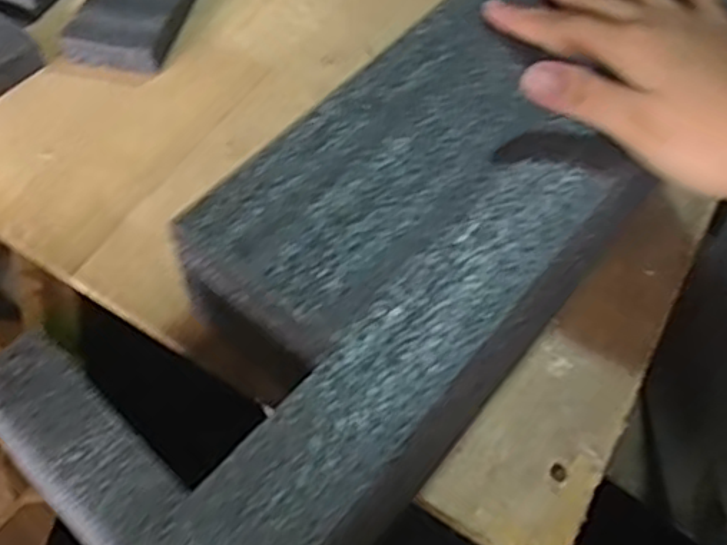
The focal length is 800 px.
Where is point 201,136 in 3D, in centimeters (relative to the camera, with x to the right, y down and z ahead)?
(-11.0, -9.2, 52.4)

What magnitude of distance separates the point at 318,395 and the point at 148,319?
0.509 ft

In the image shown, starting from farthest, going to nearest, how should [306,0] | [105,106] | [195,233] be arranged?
1. [306,0]
2. [105,106]
3. [195,233]

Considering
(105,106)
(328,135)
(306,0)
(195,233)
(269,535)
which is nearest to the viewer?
(269,535)

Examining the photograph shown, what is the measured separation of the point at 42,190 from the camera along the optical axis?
496 mm

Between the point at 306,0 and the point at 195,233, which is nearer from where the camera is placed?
the point at 195,233

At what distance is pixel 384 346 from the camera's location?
0.346 metres

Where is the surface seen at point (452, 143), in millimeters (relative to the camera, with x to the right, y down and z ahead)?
(44, -67, 413)

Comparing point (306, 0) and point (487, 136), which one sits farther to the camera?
point (306, 0)

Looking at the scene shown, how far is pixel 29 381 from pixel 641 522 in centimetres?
42.8

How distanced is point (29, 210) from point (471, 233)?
0.928ft

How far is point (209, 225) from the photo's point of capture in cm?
37.5

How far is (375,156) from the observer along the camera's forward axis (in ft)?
1.340

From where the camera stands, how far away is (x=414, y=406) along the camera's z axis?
0.329 metres

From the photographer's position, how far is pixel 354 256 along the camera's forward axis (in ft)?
1.217

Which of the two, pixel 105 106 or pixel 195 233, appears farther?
pixel 105 106

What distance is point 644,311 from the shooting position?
1.531ft

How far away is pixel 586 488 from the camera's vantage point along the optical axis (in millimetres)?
408

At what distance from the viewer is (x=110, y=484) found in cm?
30.4

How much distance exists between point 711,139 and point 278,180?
19.9cm

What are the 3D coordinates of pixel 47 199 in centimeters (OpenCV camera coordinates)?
(-20.3, -4.6, 49.2)

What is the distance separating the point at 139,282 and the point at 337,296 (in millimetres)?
154

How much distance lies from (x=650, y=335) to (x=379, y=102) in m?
0.191
